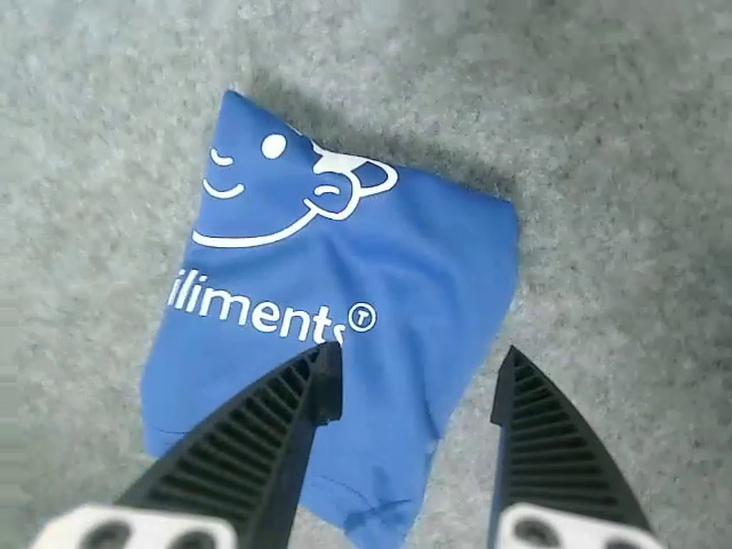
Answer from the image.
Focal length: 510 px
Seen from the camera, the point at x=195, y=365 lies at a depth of 24 cm.
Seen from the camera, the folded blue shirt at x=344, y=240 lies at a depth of 22 cm.
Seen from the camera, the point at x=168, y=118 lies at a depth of 25 cm.
